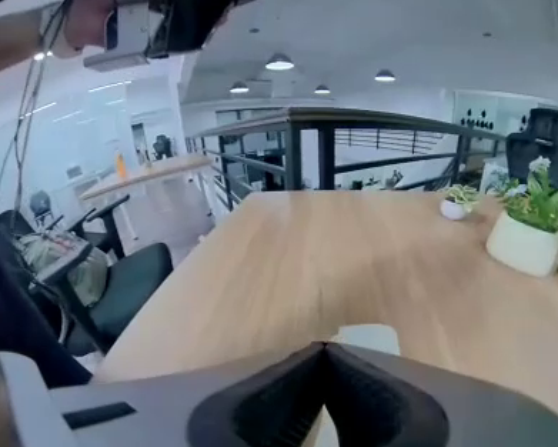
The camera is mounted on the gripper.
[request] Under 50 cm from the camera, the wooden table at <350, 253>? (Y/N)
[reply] Y
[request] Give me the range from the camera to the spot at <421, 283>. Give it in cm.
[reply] 25
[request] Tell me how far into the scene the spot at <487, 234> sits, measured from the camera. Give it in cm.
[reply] 32
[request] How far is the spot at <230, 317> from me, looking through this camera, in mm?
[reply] 255
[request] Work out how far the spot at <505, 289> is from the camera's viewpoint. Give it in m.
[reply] 0.19
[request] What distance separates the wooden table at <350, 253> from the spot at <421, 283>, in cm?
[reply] 13
